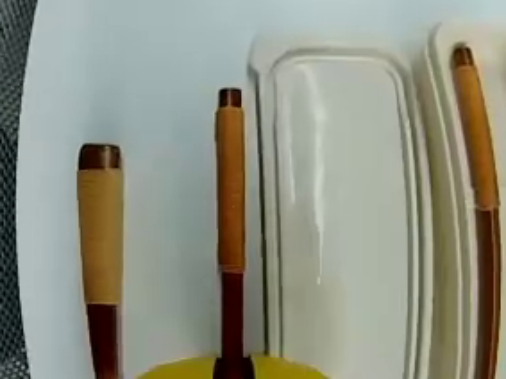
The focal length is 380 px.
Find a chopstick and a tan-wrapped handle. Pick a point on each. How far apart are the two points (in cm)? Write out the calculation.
Chopstick: pixel (101, 160), depth ≈ 12.8 cm
Tan-wrapped handle: pixel (231, 118), depth ≈ 12.7 cm
Gap across the image ≈ 4.8 cm
Depth gap = 12.8 − 12.7 = 0.1 cm
Total distance = √(gap across the image² + depth gap²) = √(4.8² + 0.1²) = 4.8 cm
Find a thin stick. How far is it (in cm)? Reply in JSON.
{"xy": [465, 75], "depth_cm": 11.7}
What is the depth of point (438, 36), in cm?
11.7
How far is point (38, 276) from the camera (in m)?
0.13
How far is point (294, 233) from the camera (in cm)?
12.7
